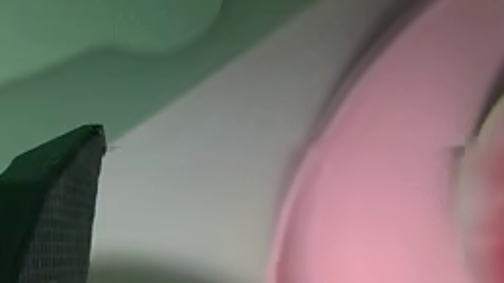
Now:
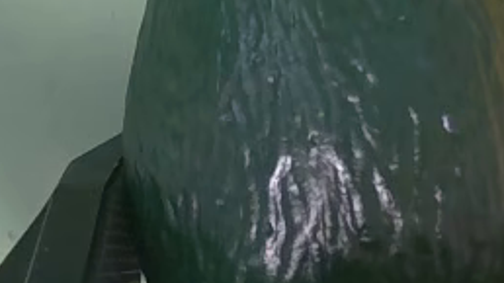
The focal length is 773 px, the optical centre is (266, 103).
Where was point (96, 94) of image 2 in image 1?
out of view
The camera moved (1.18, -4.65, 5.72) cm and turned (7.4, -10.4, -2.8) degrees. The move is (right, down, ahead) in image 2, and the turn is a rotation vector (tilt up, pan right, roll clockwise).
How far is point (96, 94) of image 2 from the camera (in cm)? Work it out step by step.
In image 1: out of view, so can't triangulate
Estimated depth ≈ 13.5 cm
